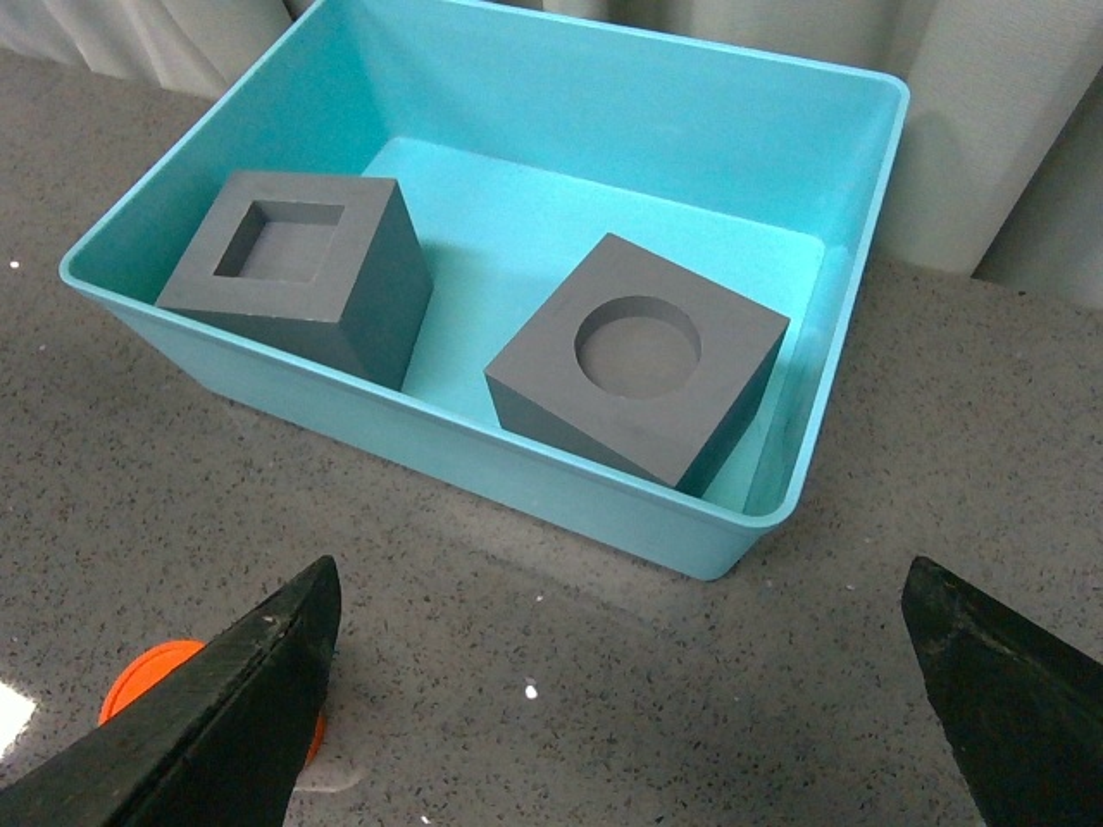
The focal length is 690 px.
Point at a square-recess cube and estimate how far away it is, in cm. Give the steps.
Location: (304, 266)
Opposite edges: (206, 218), (427, 296)
Size in the image = sqrt((427 - 206)^2 + (296 - 218)^2) = 234 px
Real size ≈ 11.5 cm
Distance from the camera = focal length * real size / size in the image = 690 * 11.5 / 234 = 33.9 cm
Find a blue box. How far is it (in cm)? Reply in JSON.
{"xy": [535, 133], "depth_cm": 42.6}
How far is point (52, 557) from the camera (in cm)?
34.1
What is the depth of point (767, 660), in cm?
29.1
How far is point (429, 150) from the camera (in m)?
0.465
